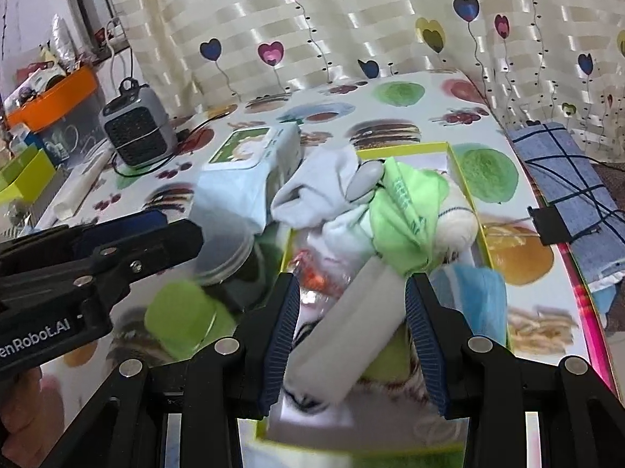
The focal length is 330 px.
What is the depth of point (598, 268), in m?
0.401
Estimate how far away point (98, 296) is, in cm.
8.0
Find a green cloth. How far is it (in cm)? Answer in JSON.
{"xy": [409, 196], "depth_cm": 21.3}
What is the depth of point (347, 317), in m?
0.187
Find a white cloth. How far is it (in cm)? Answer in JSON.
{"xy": [311, 199], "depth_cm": 23.5}
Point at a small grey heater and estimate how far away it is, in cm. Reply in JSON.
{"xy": [135, 121], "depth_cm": 43.8}
